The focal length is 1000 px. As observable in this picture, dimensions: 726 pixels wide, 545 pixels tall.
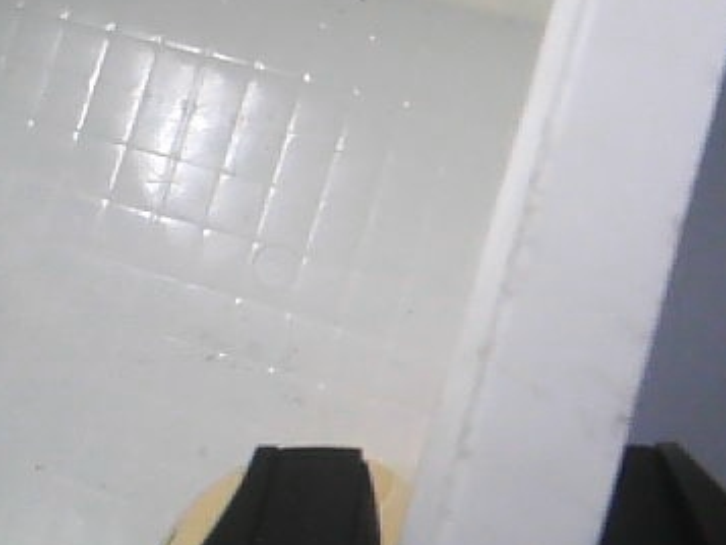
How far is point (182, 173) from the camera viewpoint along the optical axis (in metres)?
0.317

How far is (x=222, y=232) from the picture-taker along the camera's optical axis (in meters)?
0.314

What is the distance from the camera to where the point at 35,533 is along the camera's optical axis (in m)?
0.337

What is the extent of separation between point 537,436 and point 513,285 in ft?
0.043

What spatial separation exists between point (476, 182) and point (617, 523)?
0.243m

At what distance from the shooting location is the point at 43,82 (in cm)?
34.0

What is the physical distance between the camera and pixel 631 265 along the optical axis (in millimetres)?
86

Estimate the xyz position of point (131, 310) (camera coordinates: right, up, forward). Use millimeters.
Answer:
(-72, -12, 326)

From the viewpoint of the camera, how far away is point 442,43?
32.4cm

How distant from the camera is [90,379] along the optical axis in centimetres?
33.3

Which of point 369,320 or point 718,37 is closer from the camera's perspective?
point 718,37

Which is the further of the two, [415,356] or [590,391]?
[415,356]

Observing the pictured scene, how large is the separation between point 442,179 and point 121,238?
103mm

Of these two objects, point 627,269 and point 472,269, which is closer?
point 627,269

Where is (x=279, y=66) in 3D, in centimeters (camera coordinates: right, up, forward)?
(-2.6, 6.6, 32.4)

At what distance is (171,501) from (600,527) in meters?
0.271

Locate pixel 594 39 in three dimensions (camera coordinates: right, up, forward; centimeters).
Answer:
(2.1, 2.1, 8.9)

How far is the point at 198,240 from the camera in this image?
316mm

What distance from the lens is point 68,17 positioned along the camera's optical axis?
0.346 m

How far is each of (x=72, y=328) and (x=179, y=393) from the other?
0.039m

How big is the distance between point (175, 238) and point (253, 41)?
0.068 m
